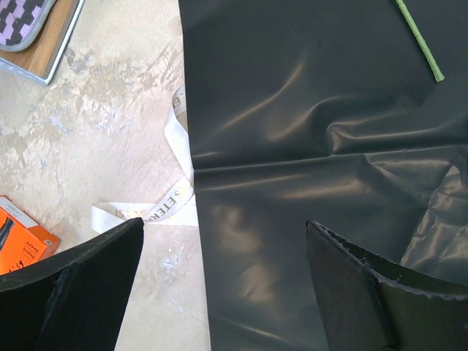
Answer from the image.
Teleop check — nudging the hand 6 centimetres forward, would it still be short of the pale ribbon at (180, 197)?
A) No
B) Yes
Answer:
B)
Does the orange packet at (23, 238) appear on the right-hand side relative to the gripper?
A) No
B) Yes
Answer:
A)
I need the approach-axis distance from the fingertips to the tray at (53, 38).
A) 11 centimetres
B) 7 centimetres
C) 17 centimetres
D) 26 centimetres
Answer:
D)
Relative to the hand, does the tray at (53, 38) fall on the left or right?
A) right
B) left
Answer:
B)
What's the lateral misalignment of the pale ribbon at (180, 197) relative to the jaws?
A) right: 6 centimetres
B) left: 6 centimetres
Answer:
B)
